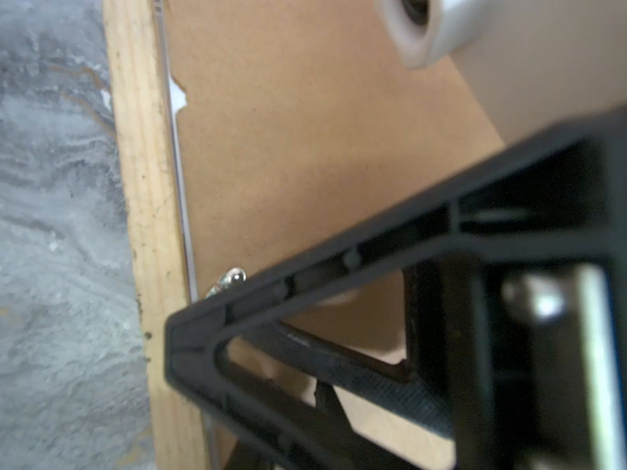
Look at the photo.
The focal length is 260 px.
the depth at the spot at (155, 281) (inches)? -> 3.8 inches
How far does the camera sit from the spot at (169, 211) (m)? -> 0.099 metres
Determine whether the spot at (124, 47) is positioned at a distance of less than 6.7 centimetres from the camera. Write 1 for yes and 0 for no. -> 0
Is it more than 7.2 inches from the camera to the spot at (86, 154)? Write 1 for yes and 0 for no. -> 0
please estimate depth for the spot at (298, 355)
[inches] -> 3.4 inches
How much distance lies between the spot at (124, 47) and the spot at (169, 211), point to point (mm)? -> 62 millimetres
